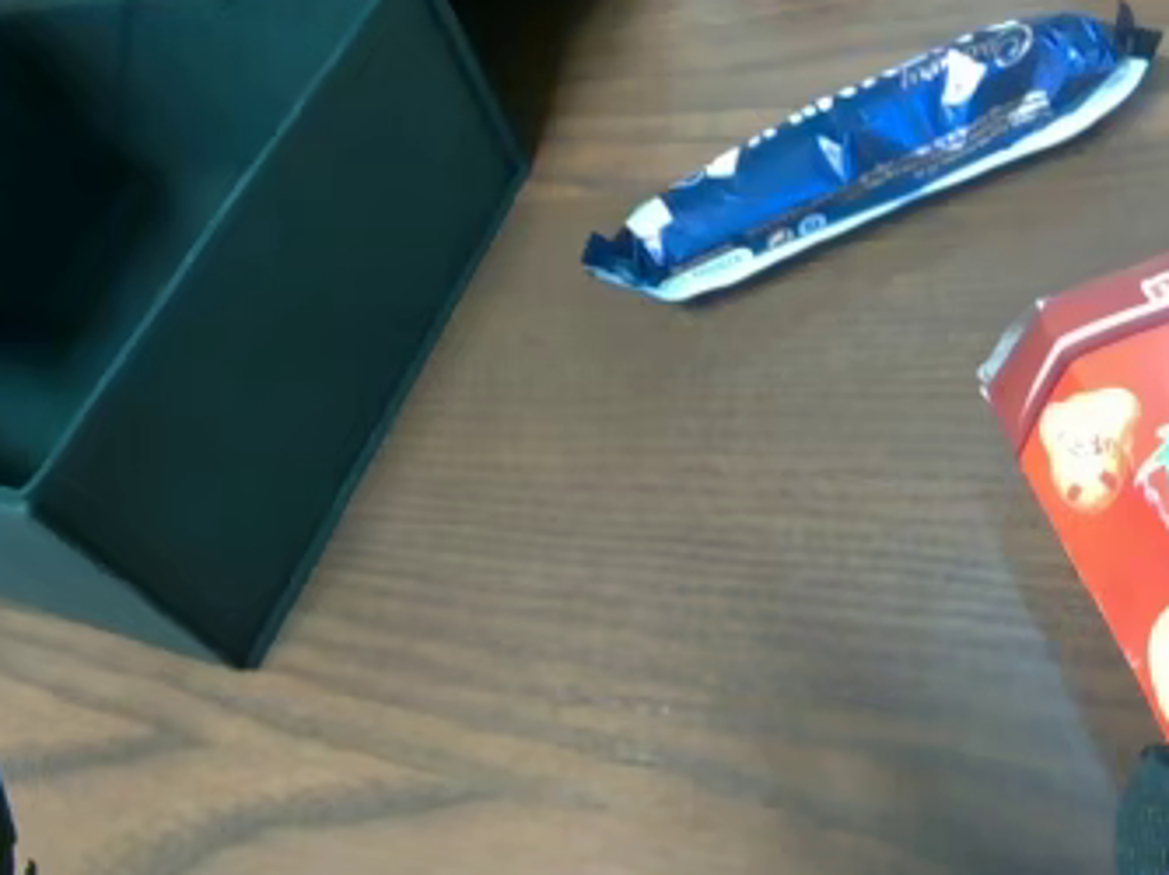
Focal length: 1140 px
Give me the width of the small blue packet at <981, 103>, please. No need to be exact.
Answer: 32 millimetres
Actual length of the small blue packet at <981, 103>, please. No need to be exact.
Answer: 148 millimetres
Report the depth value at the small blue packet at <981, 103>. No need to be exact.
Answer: 276 millimetres
